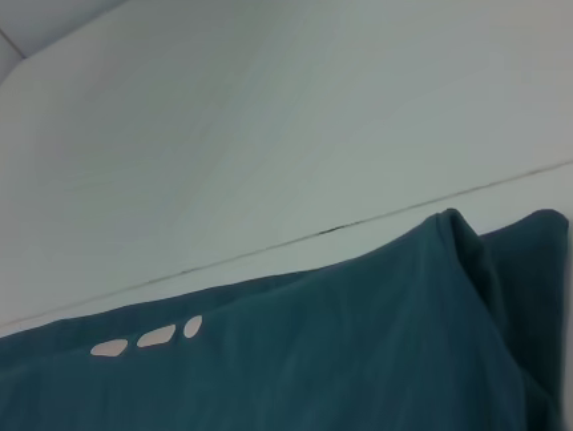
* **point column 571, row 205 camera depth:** 37.7 cm
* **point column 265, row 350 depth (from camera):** 42.1 cm
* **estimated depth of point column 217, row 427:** 39.8 cm
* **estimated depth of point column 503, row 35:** 50.9 cm
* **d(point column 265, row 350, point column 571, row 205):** 16.5 cm
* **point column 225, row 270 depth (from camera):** 50.0 cm
